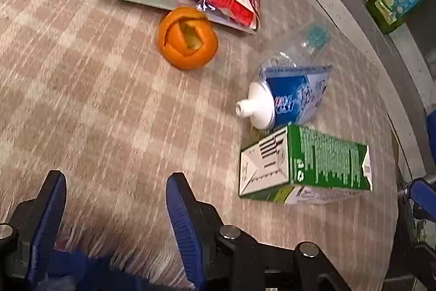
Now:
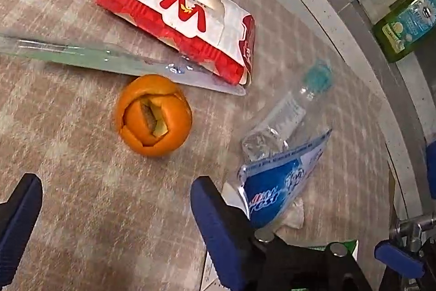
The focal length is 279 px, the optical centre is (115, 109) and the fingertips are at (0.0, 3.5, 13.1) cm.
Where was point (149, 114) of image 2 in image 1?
[186, 33]
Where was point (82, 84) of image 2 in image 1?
[128, 17]
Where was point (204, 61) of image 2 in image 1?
[222, 7]
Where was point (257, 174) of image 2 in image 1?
[274, 78]
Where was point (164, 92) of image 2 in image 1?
[197, 16]
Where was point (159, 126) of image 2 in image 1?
[194, 42]
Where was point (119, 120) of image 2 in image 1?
[162, 39]
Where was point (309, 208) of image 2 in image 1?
[321, 136]
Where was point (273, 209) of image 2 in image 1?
[291, 117]
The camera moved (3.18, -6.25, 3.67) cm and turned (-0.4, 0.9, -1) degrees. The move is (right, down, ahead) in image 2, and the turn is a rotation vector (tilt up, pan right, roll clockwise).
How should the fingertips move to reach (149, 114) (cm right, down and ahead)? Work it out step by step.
In image 1: (186, 33)
Lens distortion: small
With the camera's turn undone = (186, 33) rotated by (0.4, -0.9, 1) degrees = (183, 32)
Shift in y = 32 - 114 = -82 px
Pixels from centre = 32 - 109 = -77 px
Depth = (focal length × move down - pixels from centre × move ahead) / shift = (279 × (-6.25) - (-77) × 3.67) / (-82) = (-1743.75 - (-282.59)) / (-82) = -1461.16 / (-82) = 17.8 cm
Right of the camera = (x - centre x) × depth / focal length = (149 - 115) × 17.8 / 279 = 2.2 cm
Down from the camera = (y - centre y) × depth / focal length = (114 - 109) × 17.8 / 279 = 0.3 cm
Offset = (right, down, depth) - fingertips = (2.2, 0.3, 17.8) - (0.0, 3.5, 13.1) = (2.2, -3.2, 4.7) cm
Between the fingers? no
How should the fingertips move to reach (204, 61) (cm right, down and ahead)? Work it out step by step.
In image 1: (222, 7)
Lens distortion: too large to triangulate
Depth by eye ≈ 21.0 cm
Right of the camera ≈ 7.1 cm
Down from the camera ≈ -3.7 cm
Offset = (right, down, depth) - fingertips = (7.1, -3.7, 21.0) - (0.0, 3.5, 13.1) = (7.1, -7.2, 7.9) cm
Between the fingers? no
